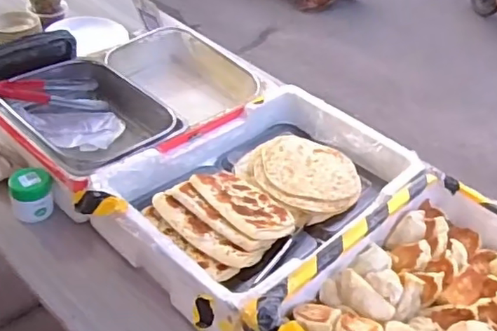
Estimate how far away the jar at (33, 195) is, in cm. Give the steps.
Edge pixels: (30, 167), (30, 224)
Physical size ≈ 10.9 cm
Size in the image = 224 - 167 = 57 px
Focal length ≈ 560 px
Distance from the camera = focal length · physical size / size in the image = 560 · 10.9 / 57 = 107.1 cm
